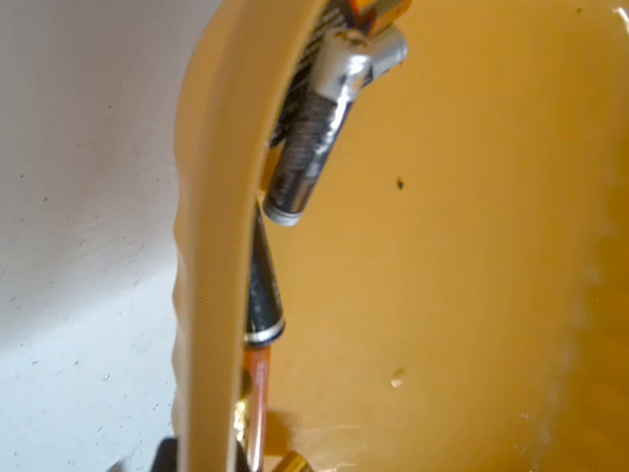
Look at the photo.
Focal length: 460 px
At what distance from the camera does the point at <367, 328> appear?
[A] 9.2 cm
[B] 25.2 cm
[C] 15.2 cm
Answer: [C]
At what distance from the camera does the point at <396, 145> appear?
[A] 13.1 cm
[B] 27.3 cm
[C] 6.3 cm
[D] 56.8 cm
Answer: [A]
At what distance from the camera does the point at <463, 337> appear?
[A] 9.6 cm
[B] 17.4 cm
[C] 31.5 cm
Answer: [B]
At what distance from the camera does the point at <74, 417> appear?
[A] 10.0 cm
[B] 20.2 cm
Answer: [B]
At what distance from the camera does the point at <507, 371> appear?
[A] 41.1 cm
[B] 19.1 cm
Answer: [B]
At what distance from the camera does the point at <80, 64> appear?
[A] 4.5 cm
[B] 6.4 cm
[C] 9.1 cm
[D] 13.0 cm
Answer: [D]
